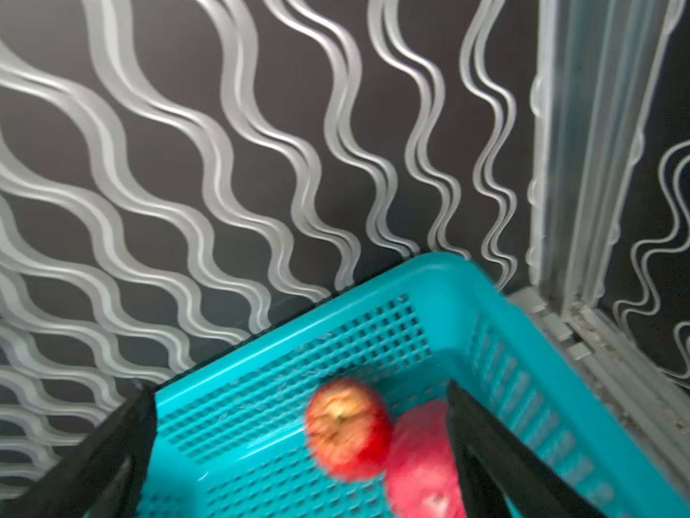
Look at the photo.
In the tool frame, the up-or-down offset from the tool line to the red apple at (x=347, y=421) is 14 centimetres down.
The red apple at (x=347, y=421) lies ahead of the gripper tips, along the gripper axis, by 9 centimetres.
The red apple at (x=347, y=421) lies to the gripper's right.
